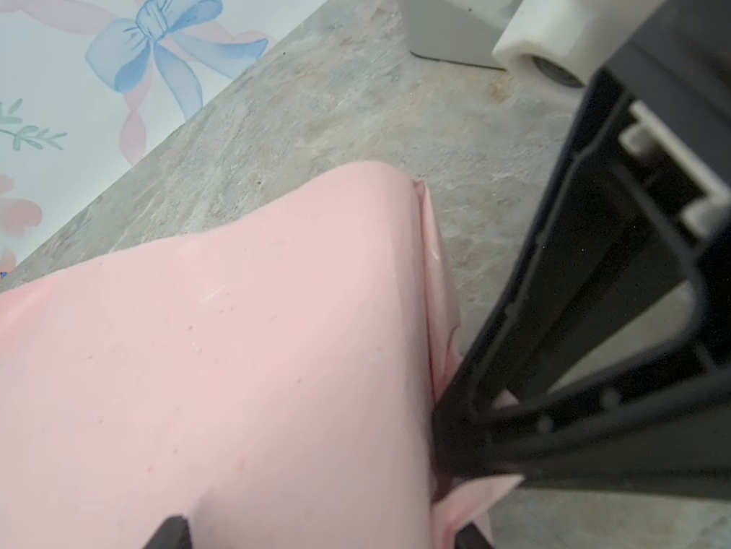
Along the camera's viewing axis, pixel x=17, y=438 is 151 mm out.
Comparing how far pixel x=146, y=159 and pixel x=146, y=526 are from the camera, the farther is pixel x=146, y=159.
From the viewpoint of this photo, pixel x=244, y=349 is 128 mm away.
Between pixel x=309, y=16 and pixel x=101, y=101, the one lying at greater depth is pixel x=309, y=16.
